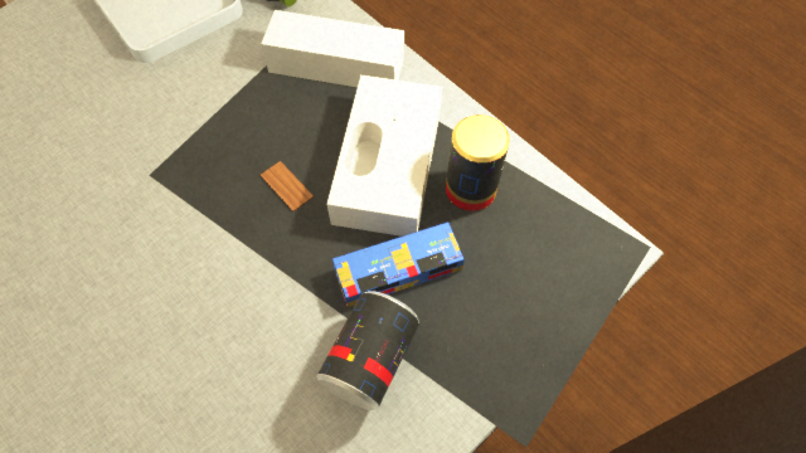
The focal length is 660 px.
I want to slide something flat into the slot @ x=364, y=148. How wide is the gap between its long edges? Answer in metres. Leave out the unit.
0.039
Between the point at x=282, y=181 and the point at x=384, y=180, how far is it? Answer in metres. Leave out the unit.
0.146
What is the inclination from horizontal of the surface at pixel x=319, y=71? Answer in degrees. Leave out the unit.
90
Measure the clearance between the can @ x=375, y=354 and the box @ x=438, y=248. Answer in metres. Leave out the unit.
0.006
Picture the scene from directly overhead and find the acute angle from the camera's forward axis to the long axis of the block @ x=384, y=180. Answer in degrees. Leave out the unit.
9
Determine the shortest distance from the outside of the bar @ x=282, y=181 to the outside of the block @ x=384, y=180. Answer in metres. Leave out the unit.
0.031
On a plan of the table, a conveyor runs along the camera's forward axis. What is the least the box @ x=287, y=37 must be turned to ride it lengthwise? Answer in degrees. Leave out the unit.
79
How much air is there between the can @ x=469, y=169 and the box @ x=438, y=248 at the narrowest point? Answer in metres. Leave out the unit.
0.039
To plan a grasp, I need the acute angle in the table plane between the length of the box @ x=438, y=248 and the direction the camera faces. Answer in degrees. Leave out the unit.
70
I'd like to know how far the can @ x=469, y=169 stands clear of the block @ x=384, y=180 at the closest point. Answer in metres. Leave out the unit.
0.025
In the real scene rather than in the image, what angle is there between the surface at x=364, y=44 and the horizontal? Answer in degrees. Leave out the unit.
0
